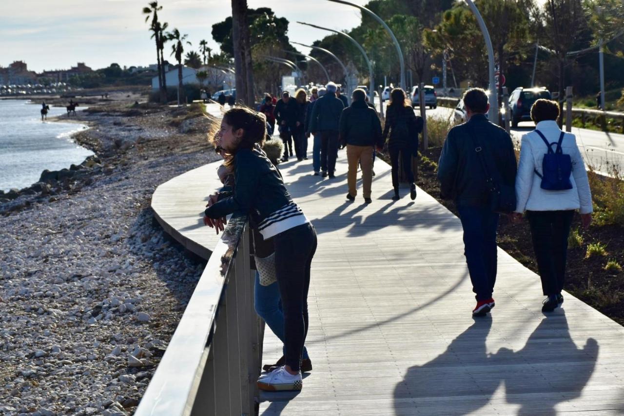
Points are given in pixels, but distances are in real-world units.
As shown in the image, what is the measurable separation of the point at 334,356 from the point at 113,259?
27.0ft

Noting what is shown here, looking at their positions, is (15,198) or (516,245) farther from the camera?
(15,198)

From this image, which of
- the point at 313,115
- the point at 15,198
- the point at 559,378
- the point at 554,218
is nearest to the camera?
the point at 559,378

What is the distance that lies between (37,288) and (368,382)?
7912 mm

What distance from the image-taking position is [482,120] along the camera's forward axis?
22.4 feet

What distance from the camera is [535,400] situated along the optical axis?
4938mm

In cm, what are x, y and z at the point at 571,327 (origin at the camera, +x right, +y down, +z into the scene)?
(190, 88, 643)

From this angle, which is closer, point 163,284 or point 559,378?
point 559,378

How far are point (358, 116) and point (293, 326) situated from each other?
8.82 m

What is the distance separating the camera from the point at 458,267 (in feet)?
28.9

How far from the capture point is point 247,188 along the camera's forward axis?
175 inches

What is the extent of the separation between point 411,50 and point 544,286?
60662 millimetres

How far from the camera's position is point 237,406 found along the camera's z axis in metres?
3.83

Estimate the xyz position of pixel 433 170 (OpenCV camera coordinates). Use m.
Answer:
(2.67, -0.82, 19.28)

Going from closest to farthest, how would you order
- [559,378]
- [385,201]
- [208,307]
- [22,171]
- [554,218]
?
[208,307] → [559,378] → [554,218] → [385,201] → [22,171]

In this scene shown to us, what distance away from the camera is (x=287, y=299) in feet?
15.4

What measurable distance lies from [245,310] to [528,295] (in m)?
3.60

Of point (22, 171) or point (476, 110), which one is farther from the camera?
point (22, 171)

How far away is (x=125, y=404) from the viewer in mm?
7246

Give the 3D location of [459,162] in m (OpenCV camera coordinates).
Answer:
(1.16, -0.36, 6.86)

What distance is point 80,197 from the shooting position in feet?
77.4

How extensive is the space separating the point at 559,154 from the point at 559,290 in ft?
3.61

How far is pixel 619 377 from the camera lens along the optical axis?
5.28 metres
